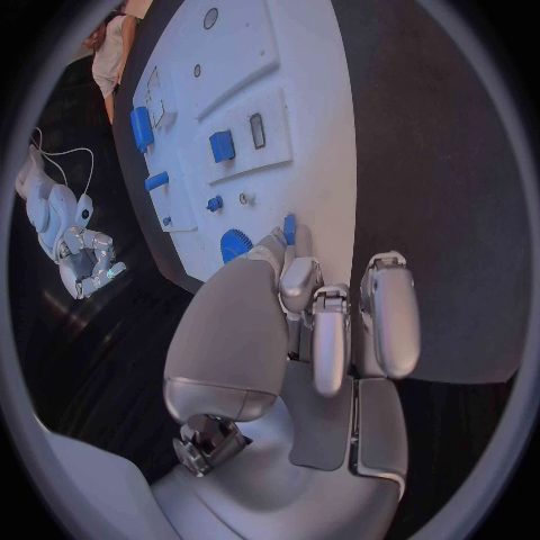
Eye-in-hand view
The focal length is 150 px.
the surface at x=162, y=363 minus the surface at x=348, y=134 depth: 52.5 cm
the surface at x=356, y=231 minus the surface at x=270, y=118 depth: 2.1 cm
spatial distance the small blue peg @ x=288, y=228 to the surface at x=162, y=363: 85.9 cm
the surface at x=406, y=242 distance to camera: 10.2 cm
the small blue peg @ x=288, y=228 depth estimate: 13.3 cm
the surface at x=378, y=244 depth value: 11.8 cm
Euclidean the surface at x=254, y=160–the surface at x=406, y=242: 15.0 cm
depth reading for the surface at x=254, y=160: 12.9 cm
